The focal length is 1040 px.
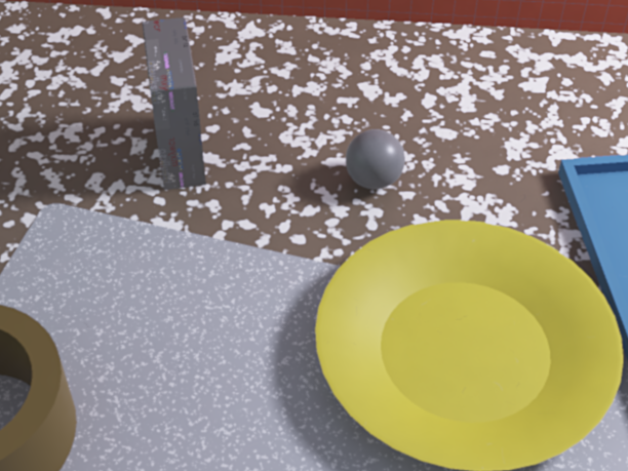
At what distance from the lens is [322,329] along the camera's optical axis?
588 mm

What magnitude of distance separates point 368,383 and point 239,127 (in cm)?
23.3

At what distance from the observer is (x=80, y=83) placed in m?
0.75

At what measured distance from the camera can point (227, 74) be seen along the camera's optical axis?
0.76m

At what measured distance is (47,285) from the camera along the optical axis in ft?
2.07

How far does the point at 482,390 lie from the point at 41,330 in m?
0.24

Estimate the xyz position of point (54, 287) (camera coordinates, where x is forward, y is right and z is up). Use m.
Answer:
(0.630, -0.156, -0.032)

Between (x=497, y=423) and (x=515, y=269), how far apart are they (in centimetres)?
10.6

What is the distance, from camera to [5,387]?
1.914 ft

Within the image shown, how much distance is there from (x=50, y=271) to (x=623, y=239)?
35.8 centimetres

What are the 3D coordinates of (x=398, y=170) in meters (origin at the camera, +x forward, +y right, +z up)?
(0.667, 0.054, 0.042)

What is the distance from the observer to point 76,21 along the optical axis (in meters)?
0.80

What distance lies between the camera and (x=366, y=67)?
77.0cm

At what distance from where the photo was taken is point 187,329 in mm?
610

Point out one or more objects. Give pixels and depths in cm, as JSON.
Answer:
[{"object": "box", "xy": [174, 103], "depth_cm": 63.0}, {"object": "ball", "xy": [375, 159], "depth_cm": 65.8}, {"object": "plate", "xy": [469, 345], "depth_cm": 60.0}]
